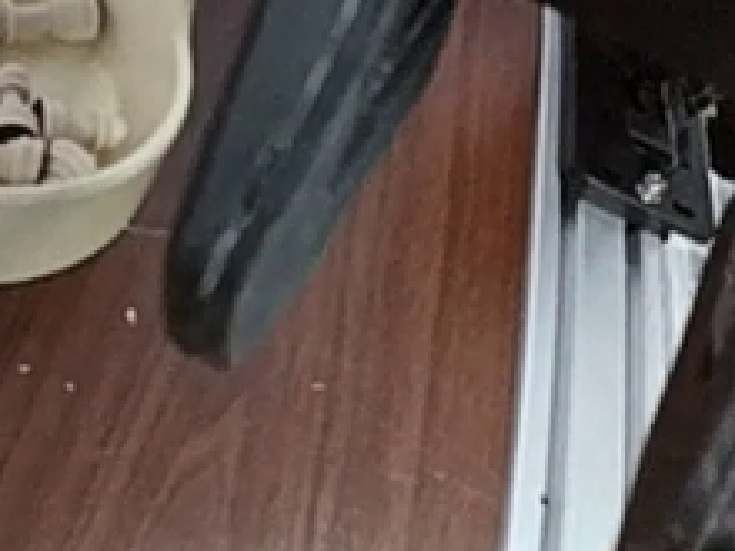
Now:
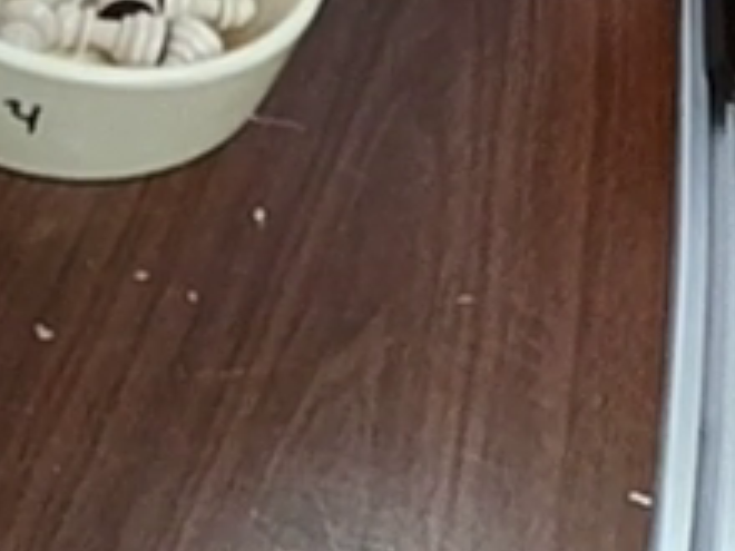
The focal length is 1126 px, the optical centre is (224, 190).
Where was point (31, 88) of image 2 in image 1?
out of view
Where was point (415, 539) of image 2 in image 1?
out of view
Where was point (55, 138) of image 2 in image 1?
out of view
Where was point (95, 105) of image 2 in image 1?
out of view
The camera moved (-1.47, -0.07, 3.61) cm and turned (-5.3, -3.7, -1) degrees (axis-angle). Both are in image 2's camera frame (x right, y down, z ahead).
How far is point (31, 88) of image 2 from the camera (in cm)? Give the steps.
In image 1: out of view, so can't triangulate
Depth ≈ 23.7 cm
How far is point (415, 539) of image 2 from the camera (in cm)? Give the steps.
In image 1: out of view, so can't triangulate
Depth ≈ 23.9 cm
